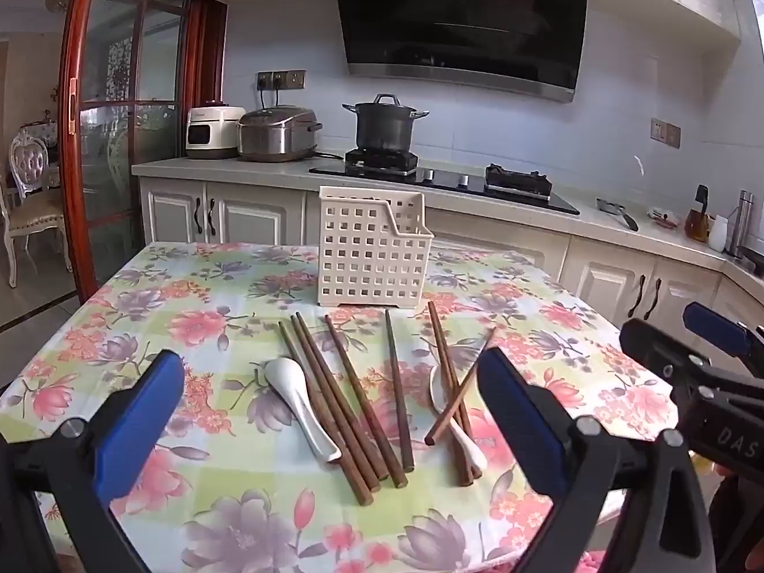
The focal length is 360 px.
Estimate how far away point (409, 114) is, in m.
1.067
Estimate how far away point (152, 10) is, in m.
1.216
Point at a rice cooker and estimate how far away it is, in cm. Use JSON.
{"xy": [212, 125], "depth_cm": 131.4}
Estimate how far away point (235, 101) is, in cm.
164.9
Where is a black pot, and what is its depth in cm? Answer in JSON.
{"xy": [384, 125], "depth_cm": 107.2}
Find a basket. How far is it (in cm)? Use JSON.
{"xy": [375, 239], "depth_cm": 44.0}
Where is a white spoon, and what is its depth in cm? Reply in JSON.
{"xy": [282, 371], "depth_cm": 31.8}
